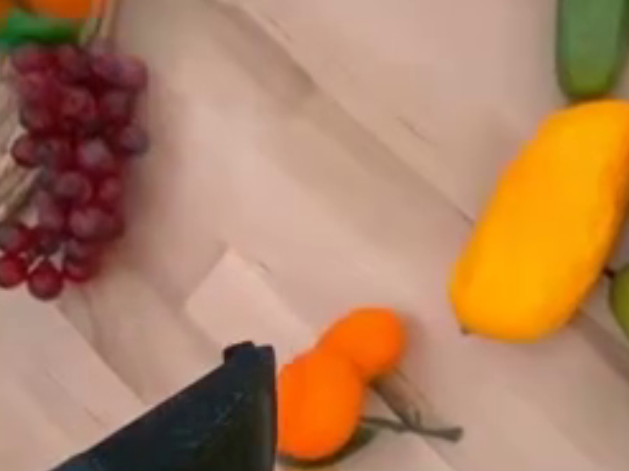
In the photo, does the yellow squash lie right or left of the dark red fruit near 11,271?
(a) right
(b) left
a
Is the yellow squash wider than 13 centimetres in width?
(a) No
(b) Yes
a
